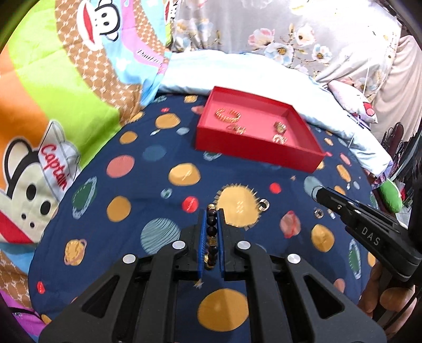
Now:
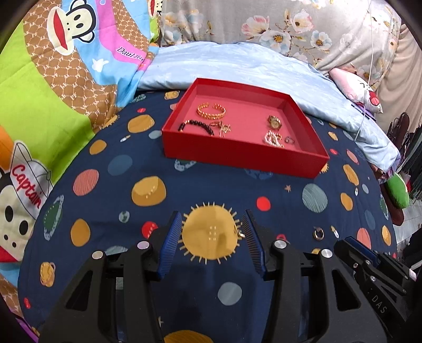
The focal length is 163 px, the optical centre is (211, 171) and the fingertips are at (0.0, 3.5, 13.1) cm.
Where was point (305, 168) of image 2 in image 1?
[305, 164]
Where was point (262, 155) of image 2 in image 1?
[273, 151]
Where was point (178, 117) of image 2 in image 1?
[207, 117]
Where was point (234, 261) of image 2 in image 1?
[257, 229]
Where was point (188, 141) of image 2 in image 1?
[216, 136]
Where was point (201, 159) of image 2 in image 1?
[226, 152]
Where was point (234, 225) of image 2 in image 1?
[256, 201]
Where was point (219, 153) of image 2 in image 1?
[240, 147]
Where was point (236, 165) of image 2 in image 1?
[252, 158]
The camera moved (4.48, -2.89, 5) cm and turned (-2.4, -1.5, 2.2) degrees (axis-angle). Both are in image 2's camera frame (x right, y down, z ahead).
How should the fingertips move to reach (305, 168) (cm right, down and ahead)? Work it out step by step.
Same point in image 1: (305, 164)
Lens distortion: too large to triangulate
Depth ≈ 21.2 cm
Right of the camera ≈ 13.9 cm
Down from the camera ≈ -0.4 cm
From the fingertips = (right, down, depth) - fingertips = (13.9, -0.4, 21.2) - (0.0, 3.5, 13.1) = (13.9, -3.9, 8.1) cm
Would closing now pinch that exact spot? no
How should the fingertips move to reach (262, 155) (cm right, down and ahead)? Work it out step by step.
Same point in image 1: (273, 151)
Lens distortion: too large to triangulate
Depth ≈ 20.4 cm
Right of the camera ≈ 6.7 cm
Down from the camera ≈ -2.1 cm
From the fingertips = (right, down, depth) - fingertips = (6.7, -2.1, 20.4) - (0.0, 3.5, 13.1) = (6.7, -5.6, 7.3) cm
Would closing now pinch that exact spot? no
